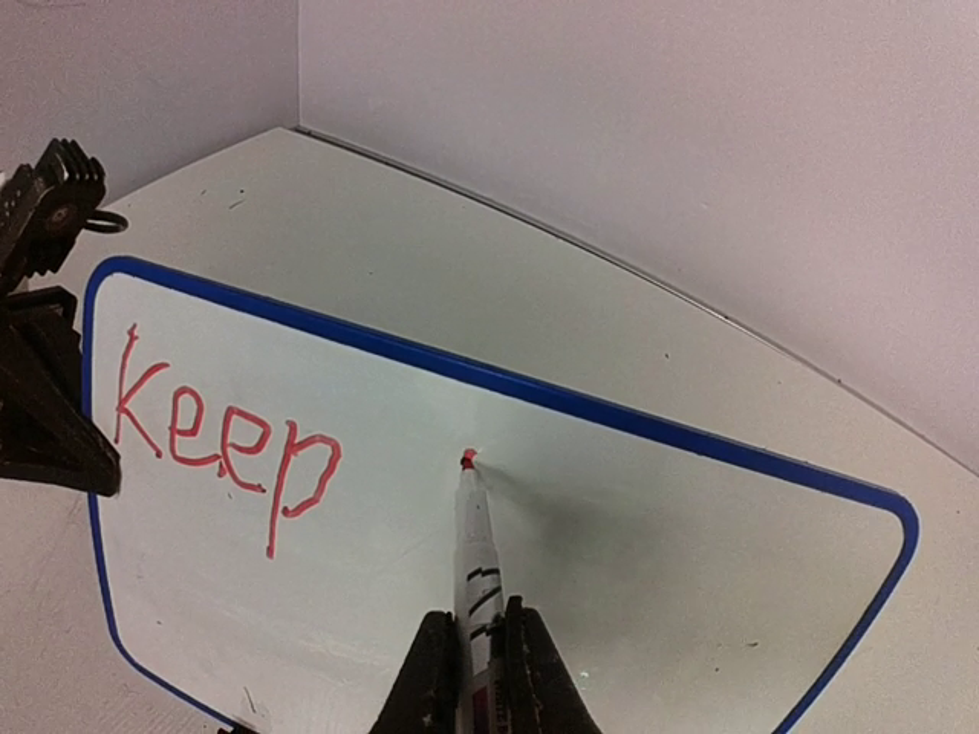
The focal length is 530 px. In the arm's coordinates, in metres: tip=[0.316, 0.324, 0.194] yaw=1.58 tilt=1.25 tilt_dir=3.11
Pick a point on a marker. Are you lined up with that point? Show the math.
Marker: pixel (484, 714)
Where the gripper would land, going straight down: (490, 632)
Error right in the picture ≈ -0.003 m
Error up in the picture ≈ -0.019 m
Picture right, in the arm's axes = (cos(yaw), sin(yaw)) = (cos(1.58), sin(1.58)) = (-0.009, 1.000)
Picture up, in the arm's axes = (-sin(yaw), cos(yaw)) = (-1.000, -0.009)
Move = error right × picture right + error up × picture up = -0.003 × (-0.009, 1.000) + (-0.019) × (-1.000, -0.009) = (0.019, -0.003) m
Target = tip + move = (0.316, 0.324) + (0.019, -0.003) = (0.335, 0.321) m
Length of the move = √(0.019² + (-0.003)²) = 0.019 m
Lined up (within 0.02 m)? 0.019 < 0.02, so yes
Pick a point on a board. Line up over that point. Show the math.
Board: pixel (277, 535)
Where the gripper would land, going straight down: (490, 632)
Error right in the picture ≈ -0.063 m
Error up in the picture ≈ 0.045 m
Picture right, in the arm's axes = (cos(yaw), sin(yaw)) = (cos(1.58), sin(1.58)) = (-0.009, 1.000)
Picture up, in the arm's axes = (-sin(yaw), cos(yaw)) = (-1.000, -0.009)
Move = error right × picture right + error up × picture up = -0.063 × (-0.009, 1.000) + 0.045 × (-1.000, -0.009) = (-0.044, -0.063) m
Target = tip + move = (0.316, 0.324) + (-0.044, -0.063) = (0.272, 0.261) m
Length of the move = √((-0.044)² + (-0.063)²) = 0.077 m
Lined up before the move (within 0.02 m)? 0.077 ≥ 0.02, so no
